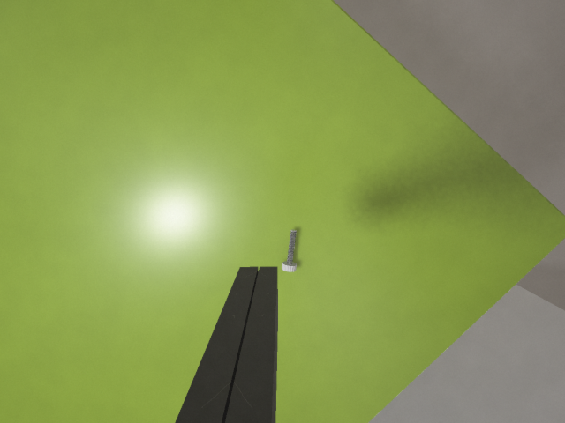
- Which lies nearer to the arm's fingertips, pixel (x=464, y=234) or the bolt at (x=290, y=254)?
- the bolt at (x=290, y=254)
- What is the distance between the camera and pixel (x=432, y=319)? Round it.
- 10 in
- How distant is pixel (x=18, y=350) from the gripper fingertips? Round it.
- 11 in
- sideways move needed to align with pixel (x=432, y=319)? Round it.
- right: 5 in
